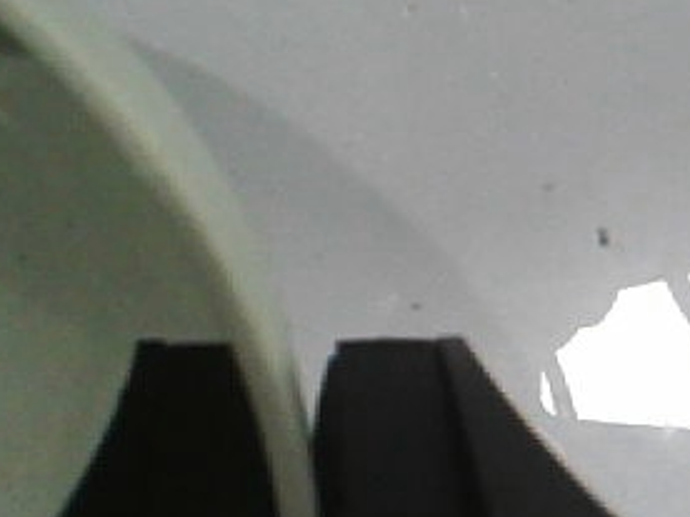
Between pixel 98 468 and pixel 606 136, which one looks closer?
pixel 98 468

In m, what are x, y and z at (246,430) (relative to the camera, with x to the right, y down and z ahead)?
(-0.008, 0.013, 0.099)

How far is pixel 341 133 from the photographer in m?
0.157

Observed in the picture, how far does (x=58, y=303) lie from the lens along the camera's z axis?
15.6cm

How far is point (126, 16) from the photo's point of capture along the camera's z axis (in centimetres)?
15.4

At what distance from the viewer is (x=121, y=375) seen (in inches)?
6.14

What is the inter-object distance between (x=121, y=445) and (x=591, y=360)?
83 mm

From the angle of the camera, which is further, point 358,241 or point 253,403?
point 358,241

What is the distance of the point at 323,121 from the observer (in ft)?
0.514

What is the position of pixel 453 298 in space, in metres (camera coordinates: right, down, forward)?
(0.014, 0.005, 0.163)

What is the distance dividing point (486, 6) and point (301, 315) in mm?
47

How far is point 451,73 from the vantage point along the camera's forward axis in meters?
0.153

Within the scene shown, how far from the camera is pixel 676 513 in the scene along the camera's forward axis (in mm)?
169

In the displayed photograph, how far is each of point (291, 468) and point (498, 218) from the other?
70 mm

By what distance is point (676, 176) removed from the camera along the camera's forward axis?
0.155 m

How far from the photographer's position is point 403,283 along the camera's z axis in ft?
0.535

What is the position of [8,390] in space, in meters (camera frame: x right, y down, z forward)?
(-0.043, 0.017, 0.159)

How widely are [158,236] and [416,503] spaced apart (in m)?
0.068

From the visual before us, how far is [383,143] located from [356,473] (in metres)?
0.068

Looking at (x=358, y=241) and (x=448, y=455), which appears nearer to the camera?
(x=448, y=455)
